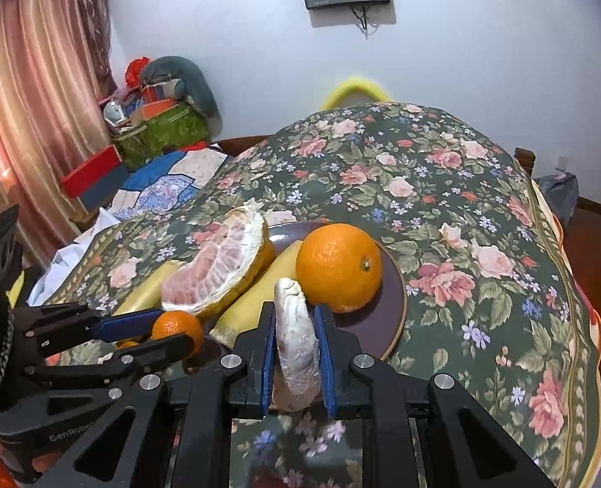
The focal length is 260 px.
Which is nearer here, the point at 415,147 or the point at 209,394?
the point at 209,394

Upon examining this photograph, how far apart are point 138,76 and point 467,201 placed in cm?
197.4

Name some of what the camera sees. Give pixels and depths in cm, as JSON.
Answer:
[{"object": "peeled pomelo segment", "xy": [296, 340], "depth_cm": 10.1}]

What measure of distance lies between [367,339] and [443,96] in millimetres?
1329

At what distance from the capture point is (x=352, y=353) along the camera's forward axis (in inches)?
3.30

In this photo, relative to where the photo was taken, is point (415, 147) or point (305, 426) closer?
point (305, 426)

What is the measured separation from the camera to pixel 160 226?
0.313m

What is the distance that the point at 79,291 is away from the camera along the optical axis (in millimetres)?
305

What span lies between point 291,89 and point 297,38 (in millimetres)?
304

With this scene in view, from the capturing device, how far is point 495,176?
0.335m

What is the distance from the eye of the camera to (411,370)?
0.154 m

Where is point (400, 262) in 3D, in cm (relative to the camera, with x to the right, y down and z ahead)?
(9.4, 1.8, 23.5)

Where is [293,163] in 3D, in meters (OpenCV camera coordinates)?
(-0.012, -0.136, 0.431)

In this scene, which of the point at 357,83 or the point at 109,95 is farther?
the point at 109,95

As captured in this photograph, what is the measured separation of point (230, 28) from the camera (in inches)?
42.05

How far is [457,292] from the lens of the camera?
7.55 inches

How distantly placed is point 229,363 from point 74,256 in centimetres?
76.8

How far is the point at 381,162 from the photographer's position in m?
0.385
